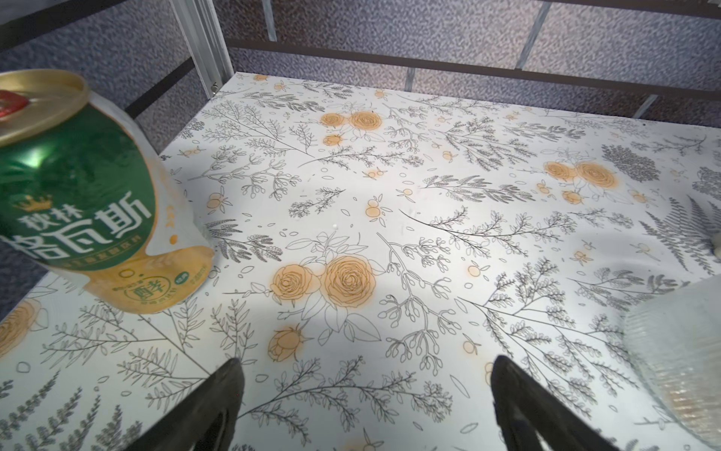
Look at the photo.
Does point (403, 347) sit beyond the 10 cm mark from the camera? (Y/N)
Y
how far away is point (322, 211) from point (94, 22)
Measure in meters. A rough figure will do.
0.27 m
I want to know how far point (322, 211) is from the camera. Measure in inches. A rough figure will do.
9 in
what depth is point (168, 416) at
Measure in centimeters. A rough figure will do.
7 cm
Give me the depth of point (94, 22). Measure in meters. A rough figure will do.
0.24 m
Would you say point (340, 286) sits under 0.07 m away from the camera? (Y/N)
N
